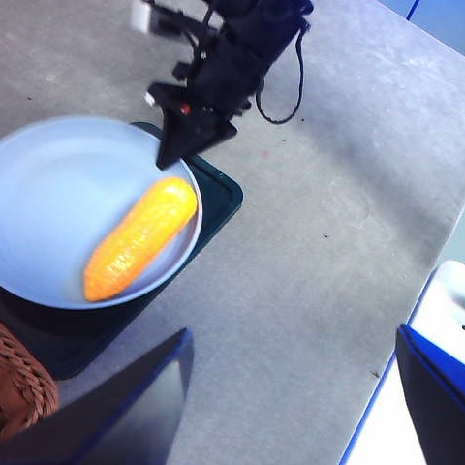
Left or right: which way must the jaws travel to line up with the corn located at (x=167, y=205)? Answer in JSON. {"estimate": "left"}
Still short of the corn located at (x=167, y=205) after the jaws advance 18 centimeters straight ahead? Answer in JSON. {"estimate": true}
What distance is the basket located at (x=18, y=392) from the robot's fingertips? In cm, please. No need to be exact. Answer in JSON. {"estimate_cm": 29}
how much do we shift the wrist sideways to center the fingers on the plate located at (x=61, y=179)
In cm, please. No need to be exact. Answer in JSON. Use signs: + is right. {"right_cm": -24}
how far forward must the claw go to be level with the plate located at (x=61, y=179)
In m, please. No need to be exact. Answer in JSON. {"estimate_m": 0.33}
